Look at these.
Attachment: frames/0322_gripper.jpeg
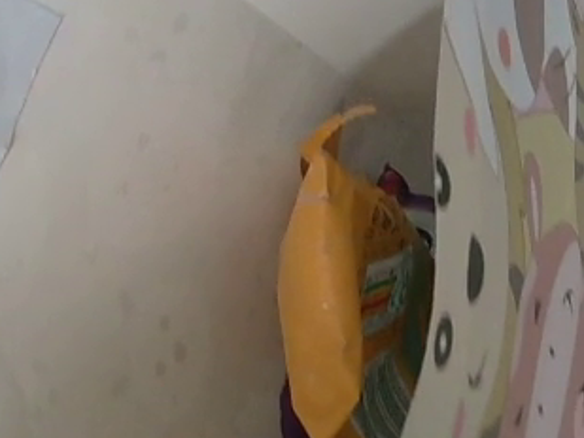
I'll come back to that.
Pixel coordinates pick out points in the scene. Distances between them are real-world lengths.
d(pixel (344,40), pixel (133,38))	7.9 centimetres
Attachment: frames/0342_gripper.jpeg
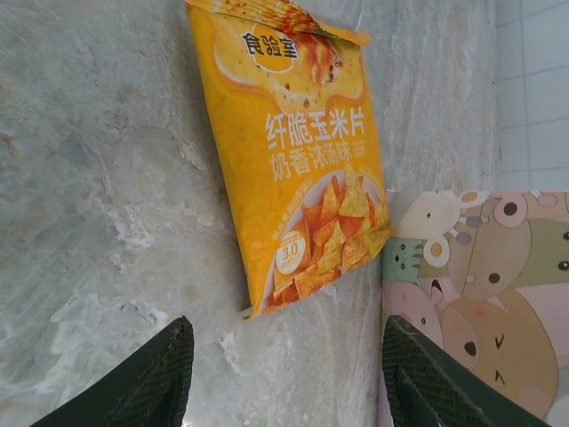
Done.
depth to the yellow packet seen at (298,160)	16.8 centimetres
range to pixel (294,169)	16.5 centimetres
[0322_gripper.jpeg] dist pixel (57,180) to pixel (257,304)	9.0 centimetres
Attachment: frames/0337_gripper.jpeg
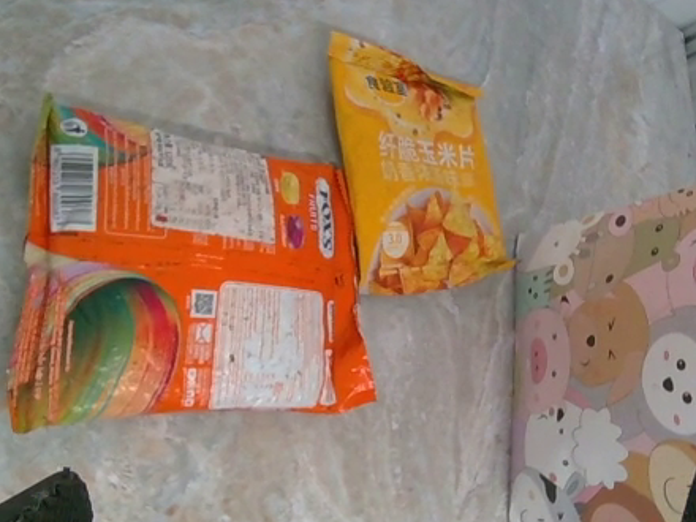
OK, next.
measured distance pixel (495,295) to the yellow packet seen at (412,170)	11.6 centimetres
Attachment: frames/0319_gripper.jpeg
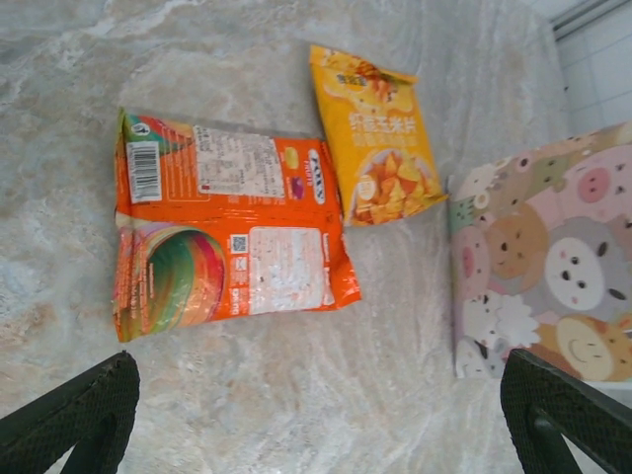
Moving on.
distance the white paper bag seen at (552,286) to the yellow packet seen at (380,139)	17.9 centimetres
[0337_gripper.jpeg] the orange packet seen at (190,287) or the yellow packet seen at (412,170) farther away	the yellow packet
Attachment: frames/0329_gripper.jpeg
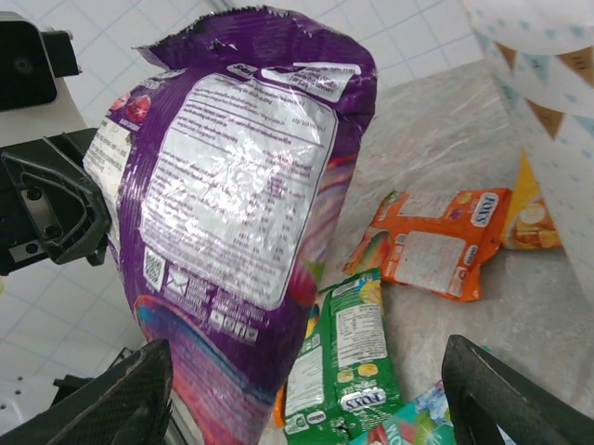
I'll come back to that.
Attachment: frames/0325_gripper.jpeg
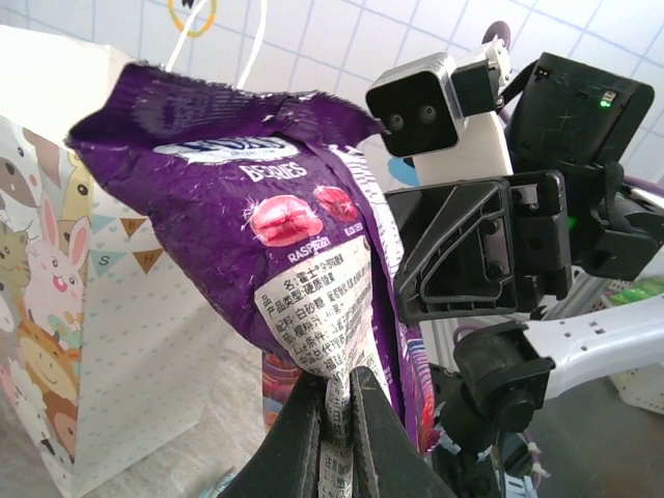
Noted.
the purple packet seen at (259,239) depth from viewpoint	7.3 centimetres
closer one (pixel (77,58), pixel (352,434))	pixel (352,434)
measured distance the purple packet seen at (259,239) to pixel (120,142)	3.0 centimetres
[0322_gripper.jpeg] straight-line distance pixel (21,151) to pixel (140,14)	5.3 centimetres
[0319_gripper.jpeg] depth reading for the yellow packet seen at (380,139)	33.8 centimetres
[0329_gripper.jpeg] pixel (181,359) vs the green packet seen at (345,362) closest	pixel (181,359)
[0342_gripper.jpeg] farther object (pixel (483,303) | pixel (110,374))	pixel (483,303)
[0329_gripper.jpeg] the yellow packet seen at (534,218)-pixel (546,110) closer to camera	pixel (546,110)
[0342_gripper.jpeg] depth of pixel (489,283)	19.3 centimetres
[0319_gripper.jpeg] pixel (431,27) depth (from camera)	44.8 centimetres
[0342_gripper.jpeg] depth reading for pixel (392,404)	8.7 centimetres
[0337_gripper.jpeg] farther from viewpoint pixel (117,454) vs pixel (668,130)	pixel (668,130)
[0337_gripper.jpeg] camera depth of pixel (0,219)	25.8 centimetres
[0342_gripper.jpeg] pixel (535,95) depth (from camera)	52.4 centimetres
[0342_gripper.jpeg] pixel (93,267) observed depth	12.3 centimetres
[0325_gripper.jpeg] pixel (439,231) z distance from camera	17.0 centimetres
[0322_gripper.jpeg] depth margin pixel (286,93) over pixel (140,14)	4.7 centimetres
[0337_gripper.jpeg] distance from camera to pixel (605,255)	37.3 centimetres
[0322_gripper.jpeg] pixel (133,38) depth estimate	22.4 centimetres
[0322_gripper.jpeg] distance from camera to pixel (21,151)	21.1 centimetres
